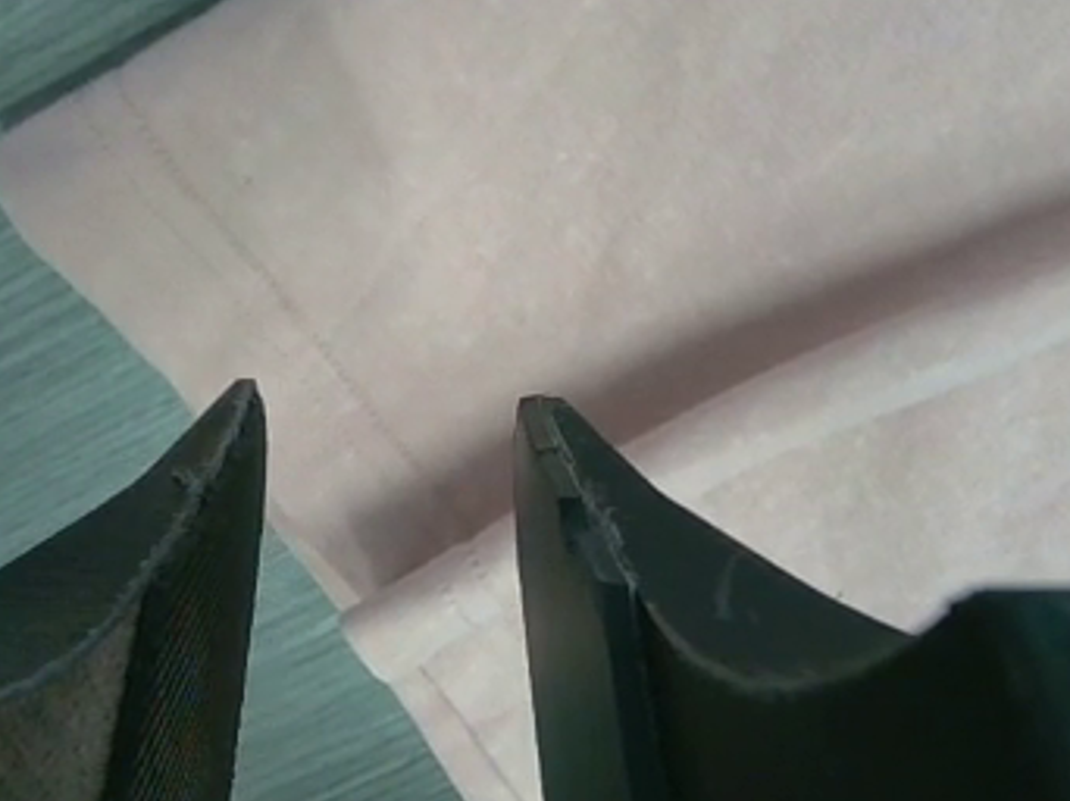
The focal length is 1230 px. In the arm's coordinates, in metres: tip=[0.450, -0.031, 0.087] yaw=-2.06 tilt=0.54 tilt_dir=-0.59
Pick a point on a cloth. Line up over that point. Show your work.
Cloth: at (893, 98)
Spot straight below the gripper: (375, 233)
Error right in the image: about 0.091 m
Error up in the image: about 0.023 m
Image right, in the arm's axes = (cos(yaw), sin(yaw)) = (cos(-2.06), sin(-2.06)) = (-0.470, -0.883)
Image up, in the arm's axes = (-sin(yaw), cos(yaw)) = (0.883, -0.470)
Move = error right * image right + error up * image up = 0.091 * (-0.470, -0.883) + 0.023 * (0.883, -0.470) = (-0.022, -0.091) m
Goal = tip + move = (0.450, -0.031) + (-0.022, -0.091) = (0.428, -0.122) m
Distance to move = sqrt((-0.022)^2 + (-0.091)^2) = 0.094 m
Already lined up (within 0.02 m)? 0.094 >= 0.02, so no
